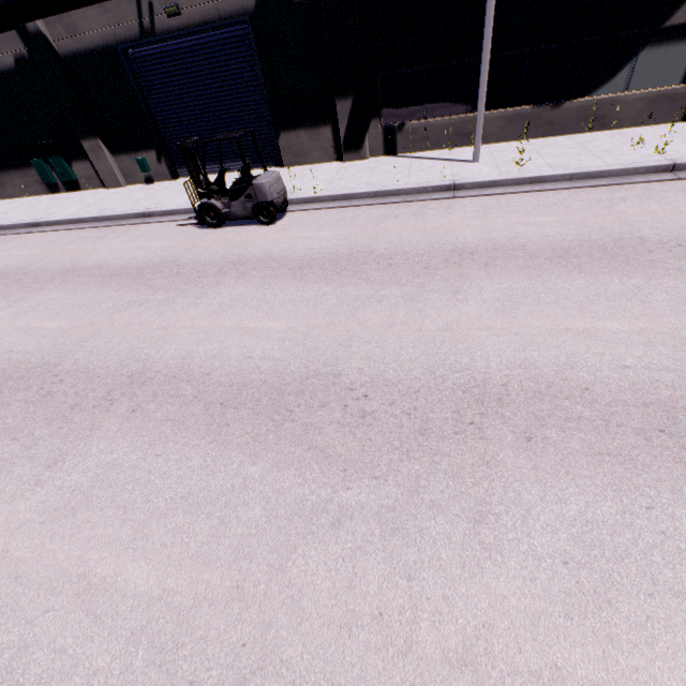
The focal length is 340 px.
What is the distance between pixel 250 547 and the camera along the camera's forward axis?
3.20 meters

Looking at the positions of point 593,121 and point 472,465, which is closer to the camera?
point 472,465

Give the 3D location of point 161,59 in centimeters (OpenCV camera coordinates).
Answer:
(-652, -1018, 1231)

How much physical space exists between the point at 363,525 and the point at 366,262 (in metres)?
5.24

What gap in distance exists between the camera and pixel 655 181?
8117mm

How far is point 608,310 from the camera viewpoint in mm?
4965

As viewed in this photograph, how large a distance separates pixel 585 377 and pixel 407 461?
243 centimetres

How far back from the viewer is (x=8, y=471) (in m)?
4.30

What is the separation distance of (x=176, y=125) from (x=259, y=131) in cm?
351

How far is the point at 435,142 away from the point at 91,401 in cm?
1277

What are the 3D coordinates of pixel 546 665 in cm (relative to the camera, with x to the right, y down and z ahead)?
(139, 220, 234)

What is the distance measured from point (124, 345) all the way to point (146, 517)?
11.7 feet

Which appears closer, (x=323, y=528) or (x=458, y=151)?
(x=323, y=528)

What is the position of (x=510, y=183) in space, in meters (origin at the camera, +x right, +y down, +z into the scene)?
(4.44, -4.21, 9.07)

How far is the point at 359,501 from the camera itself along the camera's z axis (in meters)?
3.38

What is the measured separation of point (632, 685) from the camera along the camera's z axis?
2215 mm

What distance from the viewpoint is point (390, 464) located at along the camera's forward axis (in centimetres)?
362

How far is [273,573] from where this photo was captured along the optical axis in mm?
3002

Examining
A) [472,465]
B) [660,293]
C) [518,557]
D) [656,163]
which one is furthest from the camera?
[656,163]

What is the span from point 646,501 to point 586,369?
1.64m

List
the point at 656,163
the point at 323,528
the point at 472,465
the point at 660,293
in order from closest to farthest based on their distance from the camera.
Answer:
1. the point at 323,528
2. the point at 472,465
3. the point at 660,293
4. the point at 656,163

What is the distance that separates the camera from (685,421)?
11.5 feet

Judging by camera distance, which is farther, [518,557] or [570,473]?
[570,473]
